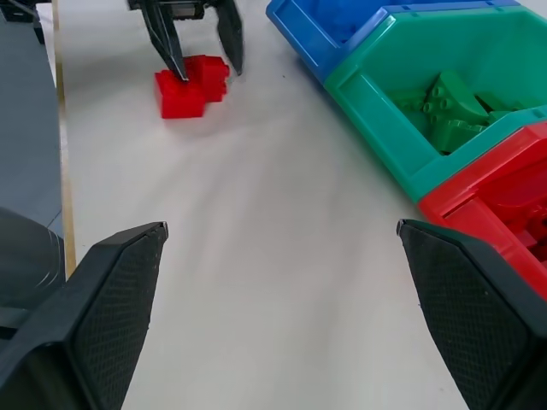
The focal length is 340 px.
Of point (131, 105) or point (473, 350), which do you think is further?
point (131, 105)

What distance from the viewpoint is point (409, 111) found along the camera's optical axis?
289 millimetres

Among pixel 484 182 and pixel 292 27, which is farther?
pixel 292 27

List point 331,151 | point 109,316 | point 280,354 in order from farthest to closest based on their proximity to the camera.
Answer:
point 331,151 > point 280,354 > point 109,316

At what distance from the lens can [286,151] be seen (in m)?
0.25

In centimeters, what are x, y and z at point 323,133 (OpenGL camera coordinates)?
(4.4, 5.6, -26.9)

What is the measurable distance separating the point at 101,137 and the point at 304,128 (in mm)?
152

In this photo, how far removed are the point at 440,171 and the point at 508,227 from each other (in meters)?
0.05

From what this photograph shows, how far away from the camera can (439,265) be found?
8.0cm

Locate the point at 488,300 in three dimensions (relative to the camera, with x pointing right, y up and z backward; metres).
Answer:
(0.042, -0.018, -0.064)

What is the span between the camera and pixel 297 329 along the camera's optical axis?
175mm

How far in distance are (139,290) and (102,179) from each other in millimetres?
162

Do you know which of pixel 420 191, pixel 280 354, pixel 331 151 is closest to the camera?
pixel 280 354

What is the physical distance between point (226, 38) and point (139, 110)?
3.59 inches

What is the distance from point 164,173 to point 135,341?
6.50 inches

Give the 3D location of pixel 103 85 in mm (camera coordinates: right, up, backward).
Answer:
(-134, 96, -271)

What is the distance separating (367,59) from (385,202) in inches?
4.09

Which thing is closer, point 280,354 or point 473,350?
point 473,350

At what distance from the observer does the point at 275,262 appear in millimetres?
197

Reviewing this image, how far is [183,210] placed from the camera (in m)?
0.21

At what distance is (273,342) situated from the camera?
170 mm

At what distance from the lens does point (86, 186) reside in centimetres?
21.2

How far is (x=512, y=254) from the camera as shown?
6.86 inches
